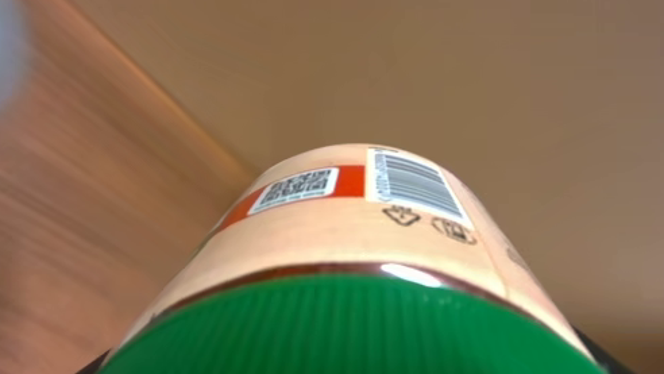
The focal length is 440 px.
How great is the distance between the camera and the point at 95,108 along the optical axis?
0.555 m

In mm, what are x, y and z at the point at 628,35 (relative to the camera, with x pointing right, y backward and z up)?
(310, -429, 158)

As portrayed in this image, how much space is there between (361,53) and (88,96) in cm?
34.0

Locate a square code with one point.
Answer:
(296,188)

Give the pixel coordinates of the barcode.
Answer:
(415, 182)

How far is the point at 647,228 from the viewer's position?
609mm

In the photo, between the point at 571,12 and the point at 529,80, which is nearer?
the point at 571,12

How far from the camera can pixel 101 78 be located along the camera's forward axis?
573mm

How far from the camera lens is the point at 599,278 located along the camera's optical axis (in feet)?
2.337

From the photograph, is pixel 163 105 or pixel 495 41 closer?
pixel 495 41

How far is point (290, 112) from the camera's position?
619mm

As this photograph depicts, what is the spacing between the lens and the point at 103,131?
55.3 cm

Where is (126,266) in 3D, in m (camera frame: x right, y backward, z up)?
(-0.236, -0.523, -0.091)

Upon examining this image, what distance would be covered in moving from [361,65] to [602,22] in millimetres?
267

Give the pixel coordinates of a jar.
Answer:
[329,241]

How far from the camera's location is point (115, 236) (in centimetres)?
52.5

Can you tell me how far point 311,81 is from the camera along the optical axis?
0.571 meters

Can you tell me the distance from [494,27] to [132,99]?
46.9cm

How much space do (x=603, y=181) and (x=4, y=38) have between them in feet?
2.472

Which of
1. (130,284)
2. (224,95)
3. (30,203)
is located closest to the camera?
(30,203)
